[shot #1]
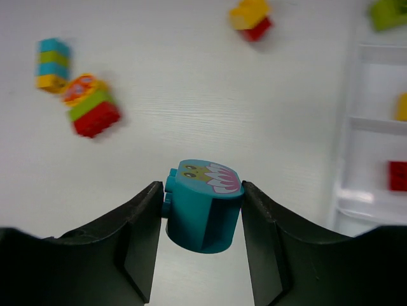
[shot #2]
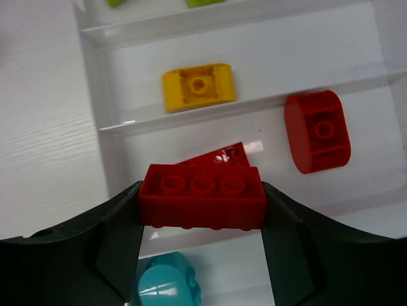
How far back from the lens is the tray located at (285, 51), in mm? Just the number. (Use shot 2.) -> 227
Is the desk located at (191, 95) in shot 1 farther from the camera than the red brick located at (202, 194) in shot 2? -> Yep
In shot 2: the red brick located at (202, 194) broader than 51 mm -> Nope
